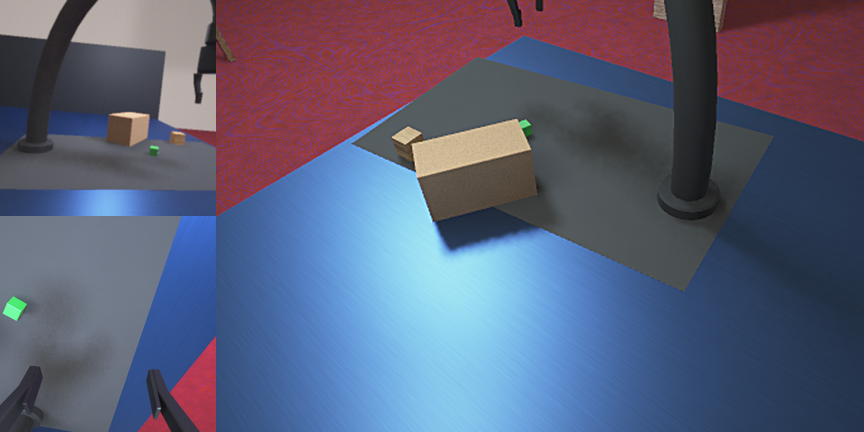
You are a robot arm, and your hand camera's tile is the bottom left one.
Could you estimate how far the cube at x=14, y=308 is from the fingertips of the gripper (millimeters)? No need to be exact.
188 millimeters
